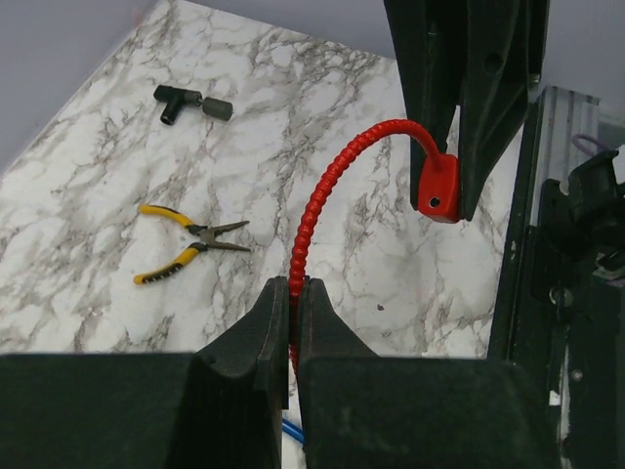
I'm trying to figure out if the surface at (x=321, y=344) or the surface at (x=451, y=244) is closer to the camera. Which?
the surface at (x=321, y=344)
I'm trying to figure out if the surface at (x=582, y=80) or the surface at (x=11, y=235) is closer to the camera. Which?
the surface at (x=11, y=235)
I'm trying to figure out if the surface at (x=341, y=41) or the surface at (x=78, y=390) is closer to the camera. Which?
the surface at (x=78, y=390)
Give me the depth of the surface at (x=548, y=188).
573 mm or so.
Using depth, how far is the surface at (x=78, y=390) from the surface at (x=341, y=41)?
About 788 mm apart.
